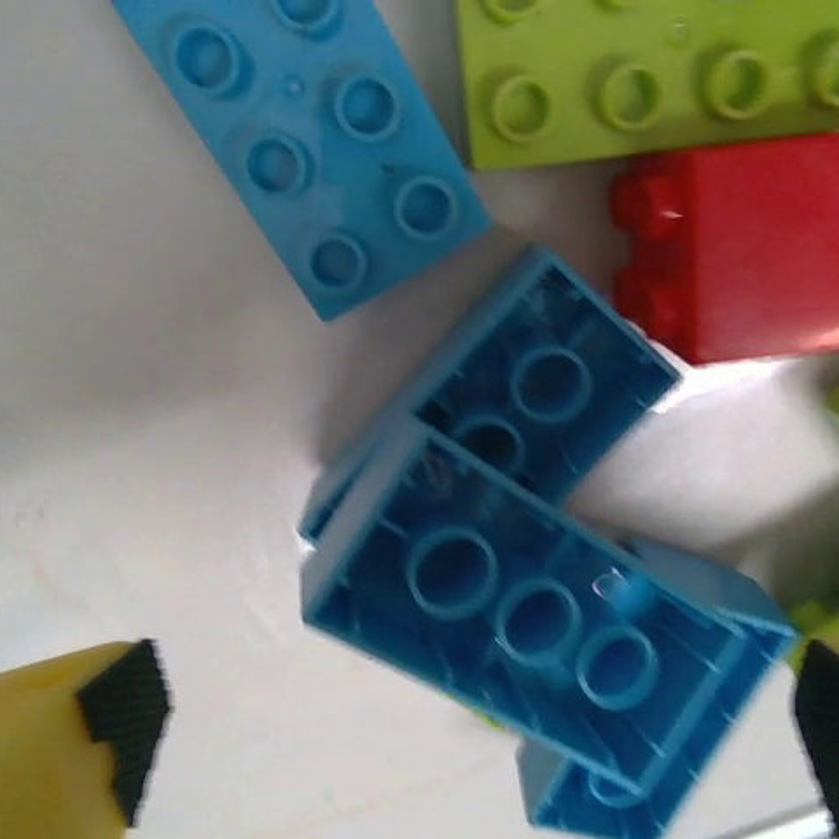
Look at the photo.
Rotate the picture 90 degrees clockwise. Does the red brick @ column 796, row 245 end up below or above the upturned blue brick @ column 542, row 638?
below
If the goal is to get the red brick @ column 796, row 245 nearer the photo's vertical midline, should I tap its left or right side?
right
